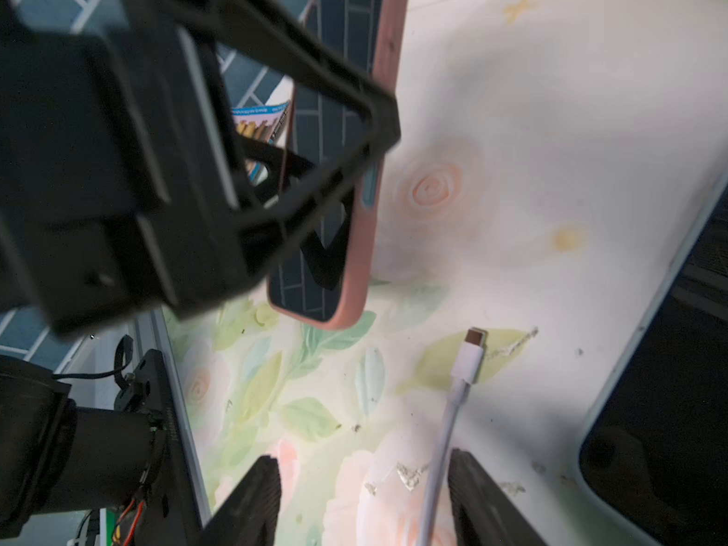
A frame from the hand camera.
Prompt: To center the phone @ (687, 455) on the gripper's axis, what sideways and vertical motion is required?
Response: Move 0.10 meters right and 0.00 meters up to align with the phone @ (687, 455).

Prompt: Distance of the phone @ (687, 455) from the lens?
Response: Around 0.09 meters.

